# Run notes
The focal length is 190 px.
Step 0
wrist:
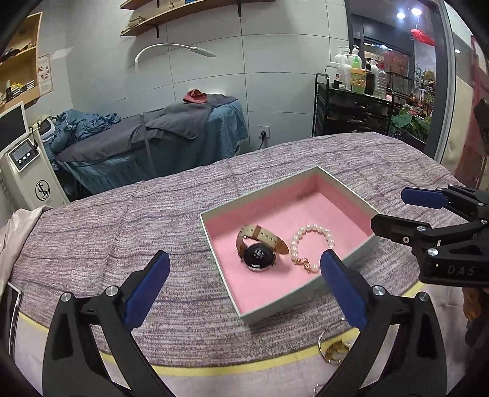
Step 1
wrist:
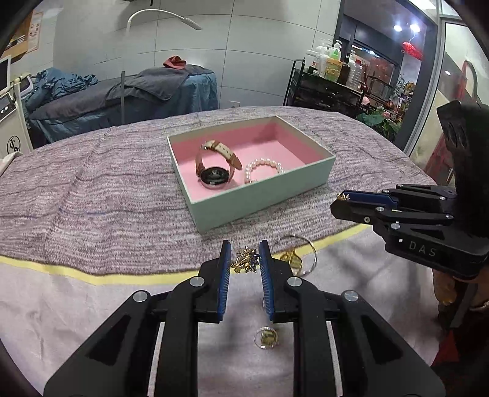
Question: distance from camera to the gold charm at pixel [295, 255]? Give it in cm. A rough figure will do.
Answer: 17 cm

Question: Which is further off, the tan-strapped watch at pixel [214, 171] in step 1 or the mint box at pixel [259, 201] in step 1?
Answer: The tan-strapped watch

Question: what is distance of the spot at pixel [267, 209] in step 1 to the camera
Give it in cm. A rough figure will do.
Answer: 23 cm

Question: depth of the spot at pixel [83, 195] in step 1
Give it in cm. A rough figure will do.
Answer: 20 cm

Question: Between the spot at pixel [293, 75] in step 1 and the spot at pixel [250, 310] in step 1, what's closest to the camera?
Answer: The spot at pixel [250, 310] in step 1

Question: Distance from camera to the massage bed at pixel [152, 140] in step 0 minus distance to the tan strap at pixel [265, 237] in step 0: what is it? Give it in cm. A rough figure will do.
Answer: 53 cm

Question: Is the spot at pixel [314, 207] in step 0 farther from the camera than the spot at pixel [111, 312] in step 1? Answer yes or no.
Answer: Yes

